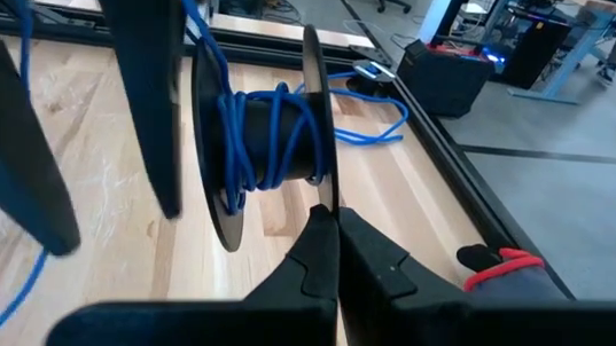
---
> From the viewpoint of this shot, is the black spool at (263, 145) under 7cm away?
no
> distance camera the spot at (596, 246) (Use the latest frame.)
171.8cm
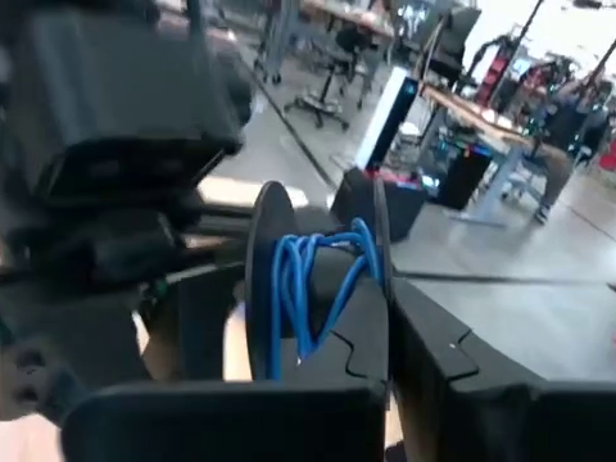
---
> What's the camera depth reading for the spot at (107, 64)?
10.6cm
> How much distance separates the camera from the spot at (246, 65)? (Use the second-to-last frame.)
53.9cm
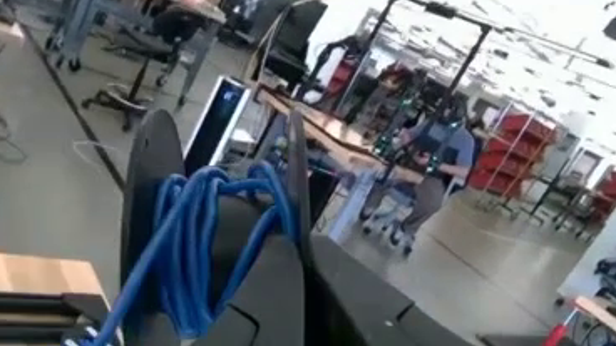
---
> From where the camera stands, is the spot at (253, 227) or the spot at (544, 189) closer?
the spot at (253, 227)
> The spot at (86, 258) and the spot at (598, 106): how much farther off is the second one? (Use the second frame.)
302.2cm
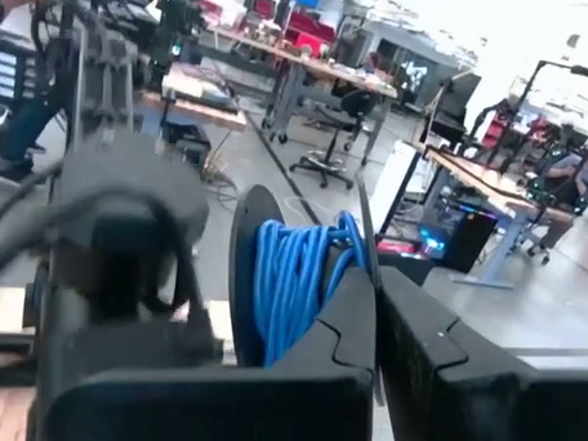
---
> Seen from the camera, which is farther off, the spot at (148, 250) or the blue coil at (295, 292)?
the spot at (148, 250)
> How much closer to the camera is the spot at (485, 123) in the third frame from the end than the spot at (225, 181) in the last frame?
66.3cm
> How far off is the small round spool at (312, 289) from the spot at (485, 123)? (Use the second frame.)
306.3cm
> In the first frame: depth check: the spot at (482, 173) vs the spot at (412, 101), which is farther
the spot at (482, 173)
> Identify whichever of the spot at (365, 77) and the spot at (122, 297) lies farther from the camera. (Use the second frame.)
the spot at (365, 77)
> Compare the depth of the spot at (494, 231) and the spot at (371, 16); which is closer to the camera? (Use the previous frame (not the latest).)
the spot at (371, 16)
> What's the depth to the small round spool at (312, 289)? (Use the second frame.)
11.7cm
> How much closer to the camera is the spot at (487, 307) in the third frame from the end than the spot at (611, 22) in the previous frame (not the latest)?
317.3cm
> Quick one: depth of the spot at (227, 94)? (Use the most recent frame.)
220.1cm
